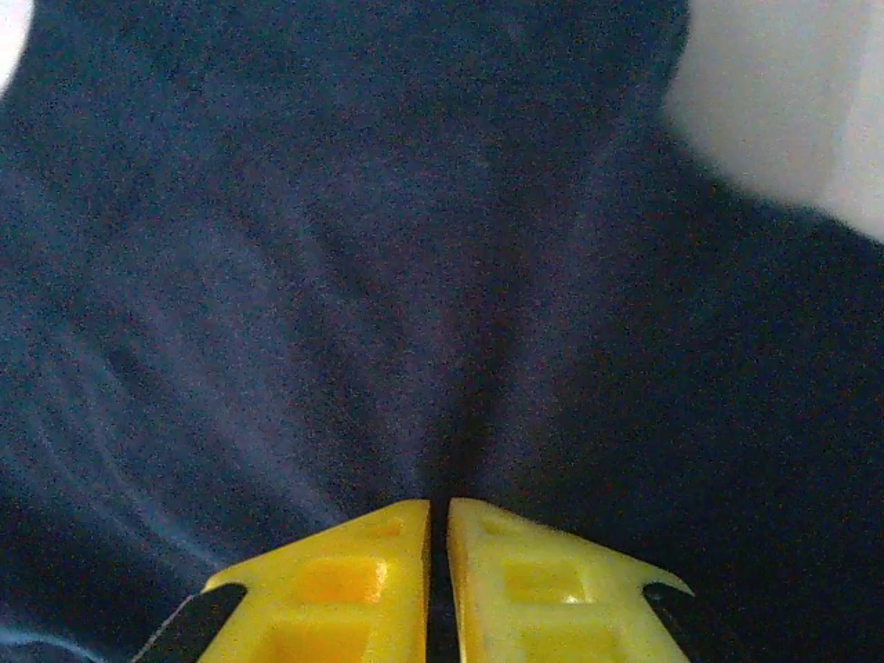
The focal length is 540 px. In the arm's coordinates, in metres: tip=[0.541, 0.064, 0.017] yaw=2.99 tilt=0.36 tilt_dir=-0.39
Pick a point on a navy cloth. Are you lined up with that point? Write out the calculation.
Navy cloth: pixel (348, 256)
Going straight down, the gripper lands at: (455, 510)
Offset right in the picture ≈ -0.025 m
Offset up in the picture ≈ 0.042 m
Picture right, in the arm's axes = (cos(yaw), sin(yaw)) = (cos(2.99), sin(2.99)) = (-0.989, 0.151)
Picture up, in the arm's axes = (-sin(yaw), cos(yaw)) = (-0.151, -0.989)
Move = offset right × picture right + offset up × picture up = -0.025 × (-0.989, 0.151) + 0.042 × (-0.151, -0.989) = (0.018, -0.045) m
New position = tip + move = (0.541, 0.064) + (0.018, -0.045) = (0.559, 0.019) m
Distance to move = √(0.018² + (-0.045)²) = 0.048 m
Lined up (within 0.02 m)? 0.048 ≥ 0.02, so no
